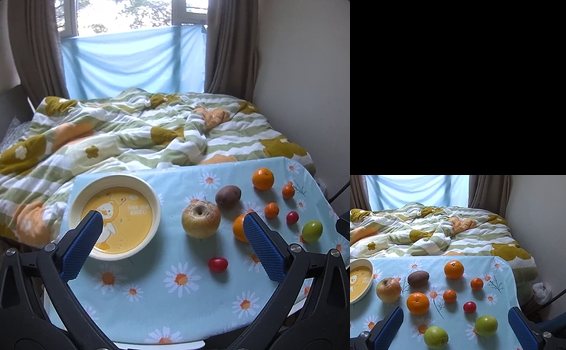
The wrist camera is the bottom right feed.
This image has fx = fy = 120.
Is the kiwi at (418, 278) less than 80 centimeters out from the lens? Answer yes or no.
yes
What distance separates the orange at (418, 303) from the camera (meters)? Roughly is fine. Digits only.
0.27
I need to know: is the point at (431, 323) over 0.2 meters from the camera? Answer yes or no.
yes
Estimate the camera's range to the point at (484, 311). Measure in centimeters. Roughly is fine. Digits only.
31
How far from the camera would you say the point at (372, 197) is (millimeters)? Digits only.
1191
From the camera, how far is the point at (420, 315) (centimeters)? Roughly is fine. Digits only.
29
